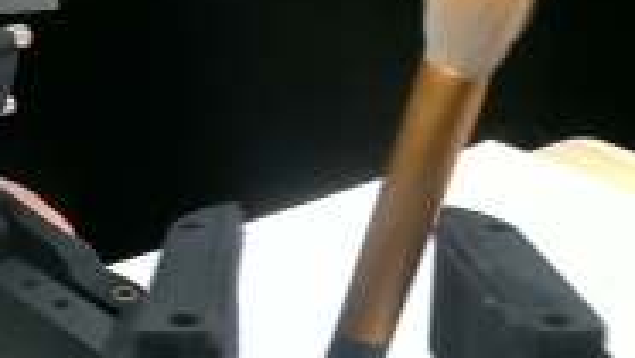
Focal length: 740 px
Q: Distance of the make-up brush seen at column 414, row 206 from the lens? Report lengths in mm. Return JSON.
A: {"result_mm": 86}
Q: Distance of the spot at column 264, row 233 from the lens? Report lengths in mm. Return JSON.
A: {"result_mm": 537}
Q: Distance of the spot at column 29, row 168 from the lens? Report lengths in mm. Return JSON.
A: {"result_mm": 1178}
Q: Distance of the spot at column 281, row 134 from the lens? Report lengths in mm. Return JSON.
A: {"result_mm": 1419}
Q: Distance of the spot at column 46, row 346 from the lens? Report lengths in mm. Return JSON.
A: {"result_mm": 155}
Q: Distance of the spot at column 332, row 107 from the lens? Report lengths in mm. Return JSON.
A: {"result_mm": 1468}
